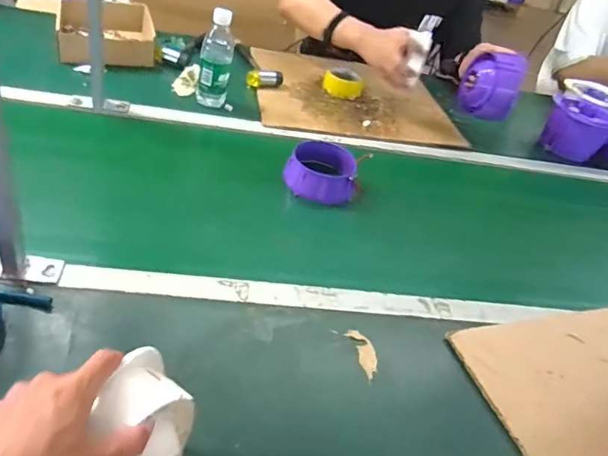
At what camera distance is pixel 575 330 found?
2.417 ft

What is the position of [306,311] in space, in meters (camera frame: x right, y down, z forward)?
(0.002, 0.108, 0.660)

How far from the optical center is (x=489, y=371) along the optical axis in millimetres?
663

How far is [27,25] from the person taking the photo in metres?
1.156

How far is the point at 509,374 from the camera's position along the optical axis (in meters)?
0.659

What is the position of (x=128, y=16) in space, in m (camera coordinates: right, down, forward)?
(-0.418, -0.502, 1.154)

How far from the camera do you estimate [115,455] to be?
1.056 ft

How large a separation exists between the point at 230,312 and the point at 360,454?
0.217 meters

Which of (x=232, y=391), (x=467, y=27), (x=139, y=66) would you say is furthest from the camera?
(x=467, y=27)

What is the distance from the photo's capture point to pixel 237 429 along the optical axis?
0.514m

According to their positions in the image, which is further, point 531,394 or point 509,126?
point 509,126

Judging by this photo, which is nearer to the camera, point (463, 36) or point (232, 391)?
point (232, 391)

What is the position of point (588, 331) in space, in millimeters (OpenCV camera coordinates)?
(387, 142, 738)

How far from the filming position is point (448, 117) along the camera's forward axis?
45.39 inches

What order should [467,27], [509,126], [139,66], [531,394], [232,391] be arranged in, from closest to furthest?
[232,391] < [531,394] < [139,66] < [467,27] < [509,126]

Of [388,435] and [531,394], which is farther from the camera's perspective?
[531,394]

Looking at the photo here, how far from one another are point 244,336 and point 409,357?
0.206 m

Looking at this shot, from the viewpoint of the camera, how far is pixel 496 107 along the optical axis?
3.401 ft

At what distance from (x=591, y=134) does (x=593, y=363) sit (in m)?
0.610

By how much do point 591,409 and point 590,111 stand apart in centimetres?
76.2

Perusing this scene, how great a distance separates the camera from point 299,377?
58.1 cm

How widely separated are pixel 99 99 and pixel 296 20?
1.571 feet

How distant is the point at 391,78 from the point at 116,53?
570 mm
